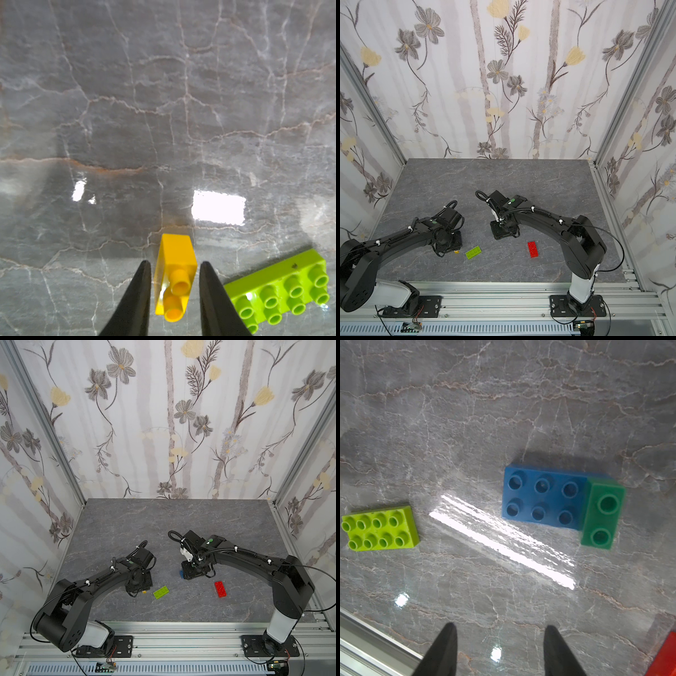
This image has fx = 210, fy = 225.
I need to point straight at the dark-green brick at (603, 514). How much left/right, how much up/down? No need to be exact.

Move 5 cm to the right and 4 cm up to align with the dark-green brick at (603, 514).

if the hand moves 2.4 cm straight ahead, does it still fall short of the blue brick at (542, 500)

yep

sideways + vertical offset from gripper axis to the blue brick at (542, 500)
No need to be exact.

Correction is 3 cm to the right and 4 cm up.

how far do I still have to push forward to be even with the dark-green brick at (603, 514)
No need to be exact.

3 cm forward.

